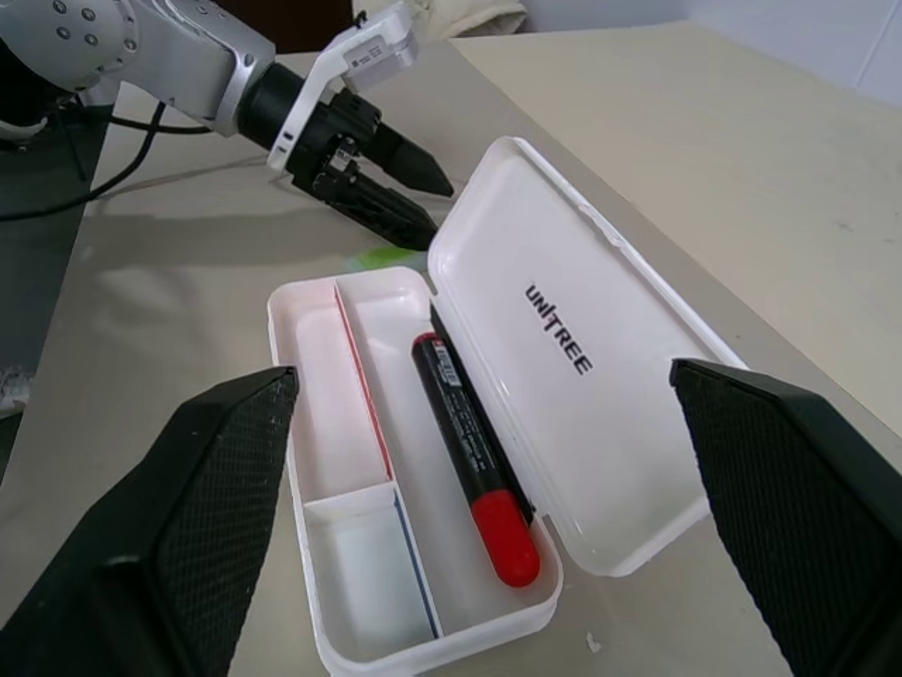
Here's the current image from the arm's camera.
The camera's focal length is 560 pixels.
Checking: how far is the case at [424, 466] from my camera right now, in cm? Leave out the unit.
23.2
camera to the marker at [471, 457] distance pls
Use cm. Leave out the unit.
21.7
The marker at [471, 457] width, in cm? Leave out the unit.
1.7
